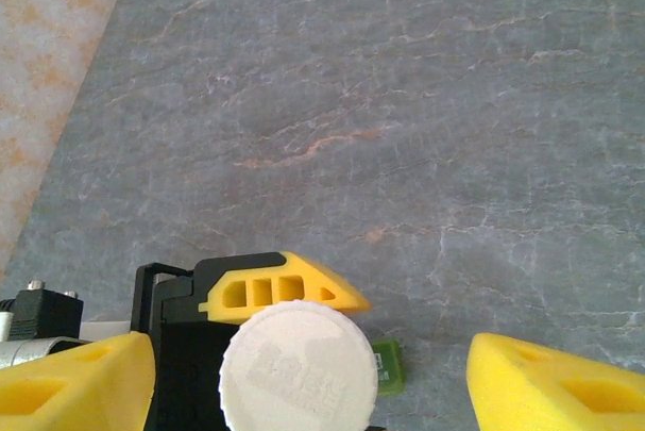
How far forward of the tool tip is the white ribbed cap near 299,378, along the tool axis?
9 millimeters
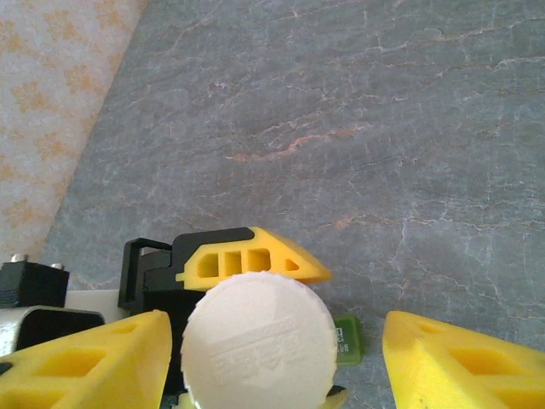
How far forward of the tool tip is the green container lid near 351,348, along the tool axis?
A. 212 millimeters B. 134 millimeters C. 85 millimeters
B. 134 millimeters
